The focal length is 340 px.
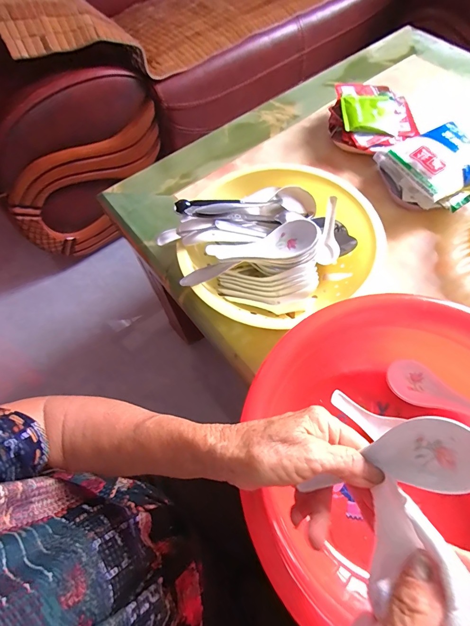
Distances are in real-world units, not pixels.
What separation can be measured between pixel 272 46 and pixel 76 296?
37.42 inches

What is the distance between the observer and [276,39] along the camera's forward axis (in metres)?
0.968

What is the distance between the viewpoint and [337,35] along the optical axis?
1035 millimetres

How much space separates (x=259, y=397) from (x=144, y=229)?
33.1 cm

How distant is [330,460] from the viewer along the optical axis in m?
0.222

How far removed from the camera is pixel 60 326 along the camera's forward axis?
1052 mm

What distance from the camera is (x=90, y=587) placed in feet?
0.763

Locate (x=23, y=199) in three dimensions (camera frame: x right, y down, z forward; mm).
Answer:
(-528, -285, 842)

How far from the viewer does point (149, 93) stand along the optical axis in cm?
84.9

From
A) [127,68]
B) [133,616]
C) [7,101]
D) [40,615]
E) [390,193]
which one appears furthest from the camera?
[127,68]

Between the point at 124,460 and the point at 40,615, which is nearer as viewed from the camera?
the point at 40,615

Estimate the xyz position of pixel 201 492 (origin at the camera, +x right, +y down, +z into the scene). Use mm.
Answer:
(-45, 236, 442)

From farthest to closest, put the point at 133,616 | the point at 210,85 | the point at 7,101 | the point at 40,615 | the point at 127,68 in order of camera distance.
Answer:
the point at 210,85
the point at 127,68
the point at 7,101
the point at 133,616
the point at 40,615

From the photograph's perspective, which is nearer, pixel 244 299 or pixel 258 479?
pixel 258 479

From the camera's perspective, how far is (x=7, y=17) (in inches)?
27.35

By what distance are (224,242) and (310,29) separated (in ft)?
3.226

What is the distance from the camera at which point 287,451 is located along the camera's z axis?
0.730 ft

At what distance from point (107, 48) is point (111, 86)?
0.074 metres

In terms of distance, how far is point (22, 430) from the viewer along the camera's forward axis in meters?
0.265

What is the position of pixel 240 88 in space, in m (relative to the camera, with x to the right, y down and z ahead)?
(0.016, -0.655, 0.982)

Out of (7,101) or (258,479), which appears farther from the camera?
(7,101)

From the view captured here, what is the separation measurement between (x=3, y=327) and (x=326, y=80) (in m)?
1.116

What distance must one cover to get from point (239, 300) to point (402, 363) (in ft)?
0.674
